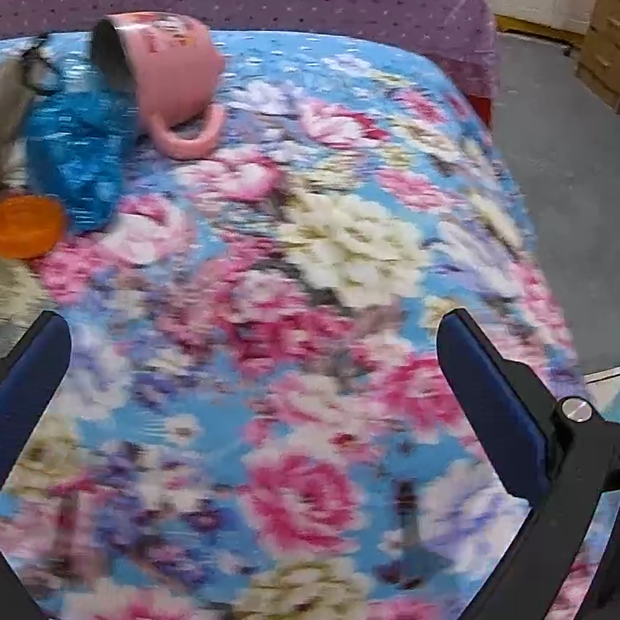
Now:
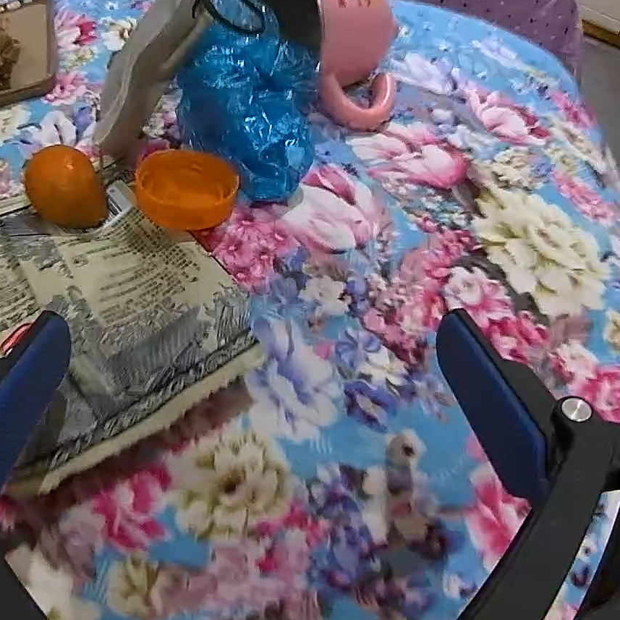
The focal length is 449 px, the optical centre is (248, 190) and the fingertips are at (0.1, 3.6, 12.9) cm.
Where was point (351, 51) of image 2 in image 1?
[169, 90]
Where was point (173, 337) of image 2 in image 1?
out of view
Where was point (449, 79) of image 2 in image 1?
[287, 99]
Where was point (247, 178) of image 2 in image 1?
[71, 212]
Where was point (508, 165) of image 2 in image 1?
[328, 170]
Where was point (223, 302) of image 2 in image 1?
[37, 311]
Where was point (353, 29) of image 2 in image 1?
[168, 71]
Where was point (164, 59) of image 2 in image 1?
[5, 123]
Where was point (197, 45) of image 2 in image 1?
[29, 107]
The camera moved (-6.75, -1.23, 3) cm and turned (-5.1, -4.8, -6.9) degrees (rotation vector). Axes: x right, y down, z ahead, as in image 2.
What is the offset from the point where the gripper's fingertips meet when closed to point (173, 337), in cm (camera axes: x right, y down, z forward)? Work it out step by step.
Match in image 1: out of view, so can't triangulate
Depth ≈ 13.0 cm
Right of the camera ≈ -2.3 cm
Down from the camera ≈ 4.5 cm
From the fingertips = (right, down, depth) - fingertips = (-2.3, 4.5, 13.0) - (0.1, 3.6, 12.9) = (-2.4, 0.9, 0.1) cm
Would the fingertips close on that exact spot? maybe
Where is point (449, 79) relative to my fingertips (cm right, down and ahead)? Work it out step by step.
Match in image 1: (287, 99)
Lens distortion: too large to triangulate
Depth ≈ 25.6 cm
Right of the camera ≈ 12.6 cm
Down from the camera ≈ -7.0 cm
From the fingertips = (right, down, depth) - fingertips = (12.6, -7.0, 25.6) - (0.1, 3.6, 12.9) = (12.5, -10.6, 12.7) cm
Would the fingertips close on that exact spot? no
